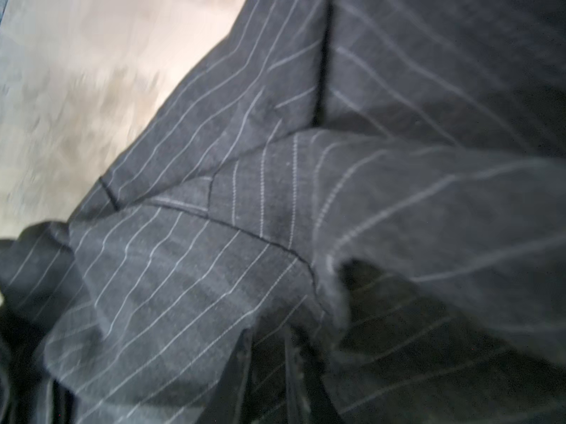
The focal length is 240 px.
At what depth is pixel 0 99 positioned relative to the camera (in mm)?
289

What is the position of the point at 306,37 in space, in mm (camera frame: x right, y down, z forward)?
(9, -69, 100)

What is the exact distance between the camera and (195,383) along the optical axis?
98 mm

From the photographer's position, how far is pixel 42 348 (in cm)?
13.7

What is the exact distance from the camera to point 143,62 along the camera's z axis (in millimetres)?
169

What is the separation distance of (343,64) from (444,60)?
0.111 ft

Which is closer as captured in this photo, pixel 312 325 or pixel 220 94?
pixel 312 325

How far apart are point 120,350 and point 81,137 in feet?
0.56

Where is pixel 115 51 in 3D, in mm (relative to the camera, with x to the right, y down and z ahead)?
(-140, -125, 188)

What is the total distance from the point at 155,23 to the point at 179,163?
0.12 m

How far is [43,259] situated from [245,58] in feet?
0.53

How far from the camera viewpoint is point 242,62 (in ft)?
0.38

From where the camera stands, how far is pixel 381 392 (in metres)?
0.08

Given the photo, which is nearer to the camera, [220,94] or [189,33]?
[220,94]

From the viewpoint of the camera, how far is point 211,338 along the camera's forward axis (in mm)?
99

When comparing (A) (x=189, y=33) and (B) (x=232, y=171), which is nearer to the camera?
(B) (x=232, y=171)

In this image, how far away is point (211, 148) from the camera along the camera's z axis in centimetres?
11.9

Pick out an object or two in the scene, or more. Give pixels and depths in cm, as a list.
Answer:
- shirt (191, 257): 10.6 cm
